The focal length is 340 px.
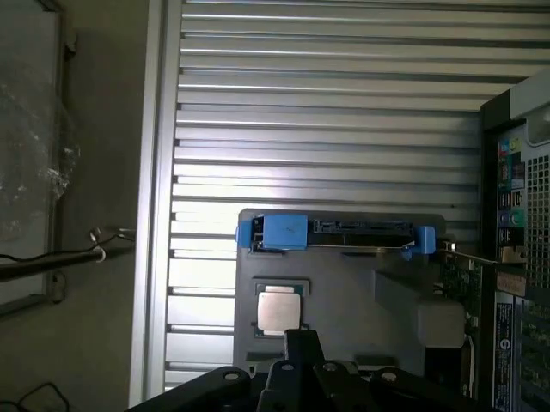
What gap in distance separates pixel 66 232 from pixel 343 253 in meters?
1.194

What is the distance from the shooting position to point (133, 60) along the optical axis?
1.243 m

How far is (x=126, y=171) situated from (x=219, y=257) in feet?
3.266

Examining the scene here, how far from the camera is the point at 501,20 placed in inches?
14.23

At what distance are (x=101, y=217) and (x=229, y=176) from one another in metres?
1.022

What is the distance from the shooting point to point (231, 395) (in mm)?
97

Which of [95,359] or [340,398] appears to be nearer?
[340,398]

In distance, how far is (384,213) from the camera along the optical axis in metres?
0.355

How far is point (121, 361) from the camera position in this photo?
118.7cm

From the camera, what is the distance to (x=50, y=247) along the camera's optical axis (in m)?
1.118

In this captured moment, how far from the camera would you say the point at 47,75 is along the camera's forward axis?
3.716 feet

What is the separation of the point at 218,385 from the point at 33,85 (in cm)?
133.1

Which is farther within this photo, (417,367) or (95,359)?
(95,359)

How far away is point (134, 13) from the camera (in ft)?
4.122

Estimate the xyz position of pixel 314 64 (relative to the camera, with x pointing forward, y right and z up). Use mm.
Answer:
(365, 44, 157)

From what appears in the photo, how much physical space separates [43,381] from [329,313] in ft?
4.369

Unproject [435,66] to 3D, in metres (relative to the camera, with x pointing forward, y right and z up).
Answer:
(0.361, 0.173, 0.155)

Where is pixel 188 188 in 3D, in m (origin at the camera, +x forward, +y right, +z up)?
(0.363, -0.092, 0.023)

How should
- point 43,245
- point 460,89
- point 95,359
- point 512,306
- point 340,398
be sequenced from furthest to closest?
1. point 95,359
2. point 43,245
3. point 460,89
4. point 512,306
5. point 340,398

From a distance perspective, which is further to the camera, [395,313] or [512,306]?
[512,306]

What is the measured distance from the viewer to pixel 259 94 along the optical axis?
36.5 centimetres

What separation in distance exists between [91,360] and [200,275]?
111.6 centimetres

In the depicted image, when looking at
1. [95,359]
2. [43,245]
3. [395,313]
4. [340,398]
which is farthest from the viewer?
[95,359]
